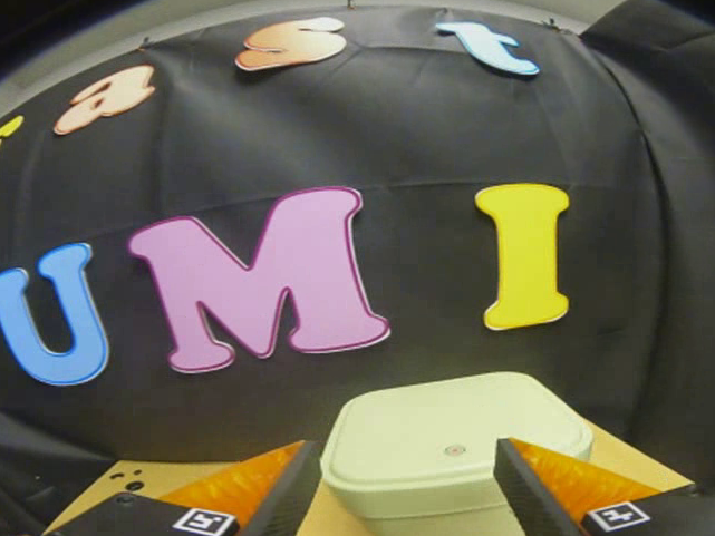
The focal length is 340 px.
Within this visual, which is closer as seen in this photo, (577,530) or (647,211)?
(577,530)

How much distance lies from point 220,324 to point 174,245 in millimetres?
162

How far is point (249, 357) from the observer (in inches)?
19.89

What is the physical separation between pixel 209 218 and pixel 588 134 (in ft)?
2.27

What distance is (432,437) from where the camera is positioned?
0.732ft

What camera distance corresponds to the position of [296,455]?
0.388ft

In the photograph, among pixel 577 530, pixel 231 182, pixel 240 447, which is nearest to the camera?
pixel 577 530

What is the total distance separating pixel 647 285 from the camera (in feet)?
1.82

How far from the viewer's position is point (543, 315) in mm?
540

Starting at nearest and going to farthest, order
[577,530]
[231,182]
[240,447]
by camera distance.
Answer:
[577,530] → [231,182] → [240,447]

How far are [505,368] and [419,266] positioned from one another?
27.6 centimetres

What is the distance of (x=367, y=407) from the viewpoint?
31.2 centimetres

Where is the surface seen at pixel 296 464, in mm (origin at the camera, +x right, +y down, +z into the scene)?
(-27, 84, 109)

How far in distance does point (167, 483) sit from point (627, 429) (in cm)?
124.4

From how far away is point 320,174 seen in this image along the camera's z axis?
0.47 m

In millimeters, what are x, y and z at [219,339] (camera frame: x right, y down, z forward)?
(-224, 117, 495)

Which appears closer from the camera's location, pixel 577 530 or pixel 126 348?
pixel 577 530

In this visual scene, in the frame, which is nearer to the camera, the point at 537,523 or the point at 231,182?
the point at 537,523

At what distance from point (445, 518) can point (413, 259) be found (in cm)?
40.2

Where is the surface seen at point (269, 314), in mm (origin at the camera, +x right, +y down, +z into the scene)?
(-135, 76, 498)

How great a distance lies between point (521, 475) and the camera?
0.282 feet

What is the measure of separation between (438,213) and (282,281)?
25.7cm

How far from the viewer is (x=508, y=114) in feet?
1.54
